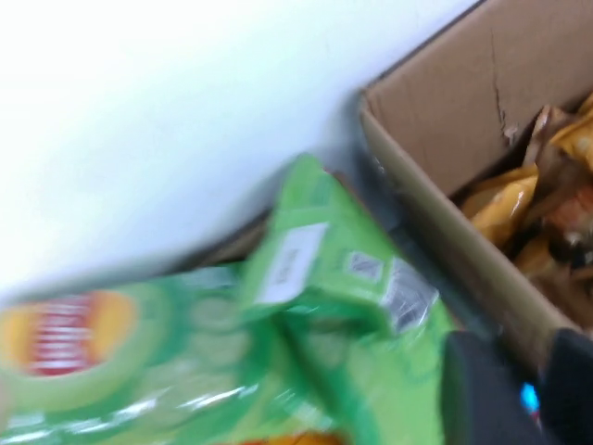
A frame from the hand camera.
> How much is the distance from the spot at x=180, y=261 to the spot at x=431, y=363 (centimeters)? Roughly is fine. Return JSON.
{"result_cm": 17}
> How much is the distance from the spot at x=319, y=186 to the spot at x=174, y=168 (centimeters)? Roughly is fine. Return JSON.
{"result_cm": 8}
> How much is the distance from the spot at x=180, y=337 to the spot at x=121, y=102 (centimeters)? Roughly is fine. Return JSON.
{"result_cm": 12}
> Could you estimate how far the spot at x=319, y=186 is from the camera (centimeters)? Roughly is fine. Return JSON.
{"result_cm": 29}
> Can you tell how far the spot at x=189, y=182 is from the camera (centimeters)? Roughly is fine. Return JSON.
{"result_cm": 30}
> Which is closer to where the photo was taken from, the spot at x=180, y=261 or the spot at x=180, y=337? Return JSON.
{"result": "spot at x=180, y=337"}
